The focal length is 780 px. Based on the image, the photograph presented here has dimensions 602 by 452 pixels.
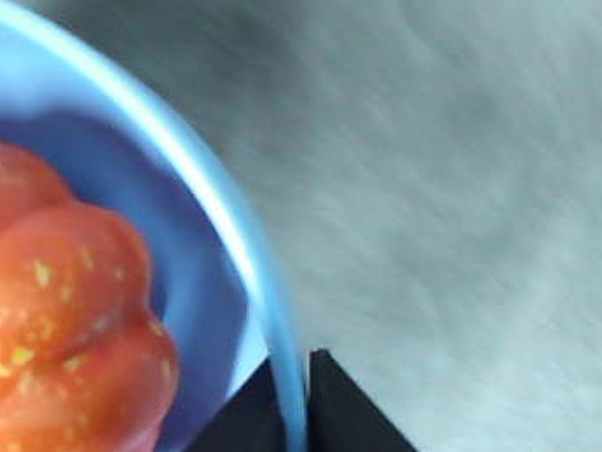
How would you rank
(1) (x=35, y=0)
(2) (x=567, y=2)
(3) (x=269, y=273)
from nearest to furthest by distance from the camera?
(3) (x=269, y=273) < (2) (x=567, y=2) < (1) (x=35, y=0)

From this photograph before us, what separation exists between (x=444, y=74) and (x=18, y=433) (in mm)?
118

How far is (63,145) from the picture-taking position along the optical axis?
138mm

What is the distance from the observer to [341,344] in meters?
0.188

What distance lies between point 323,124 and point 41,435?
102 mm

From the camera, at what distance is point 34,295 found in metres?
0.106

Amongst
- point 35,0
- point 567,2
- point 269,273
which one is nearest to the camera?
point 269,273

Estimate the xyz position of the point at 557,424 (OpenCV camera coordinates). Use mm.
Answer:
(58, 45, 181)

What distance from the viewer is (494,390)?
183mm

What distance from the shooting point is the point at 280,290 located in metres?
0.095

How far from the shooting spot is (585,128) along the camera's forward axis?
0.173 meters

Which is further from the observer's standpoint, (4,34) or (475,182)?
(475,182)

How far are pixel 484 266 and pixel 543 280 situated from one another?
1.3 centimetres

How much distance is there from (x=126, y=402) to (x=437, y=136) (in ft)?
0.319

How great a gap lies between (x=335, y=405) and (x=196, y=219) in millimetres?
47

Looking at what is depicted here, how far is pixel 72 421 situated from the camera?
0.108 metres

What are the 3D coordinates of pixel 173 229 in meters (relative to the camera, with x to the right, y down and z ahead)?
(-0.023, 0.001, 0.140)

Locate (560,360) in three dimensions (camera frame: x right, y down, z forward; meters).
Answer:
(0.058, 0.030, 0.179)

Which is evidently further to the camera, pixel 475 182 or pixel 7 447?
pixel 475 182

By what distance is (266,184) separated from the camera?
0.615 feet

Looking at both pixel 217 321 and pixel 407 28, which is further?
pixel 407 28

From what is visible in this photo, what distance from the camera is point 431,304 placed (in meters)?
0.183

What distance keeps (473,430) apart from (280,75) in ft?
0.309
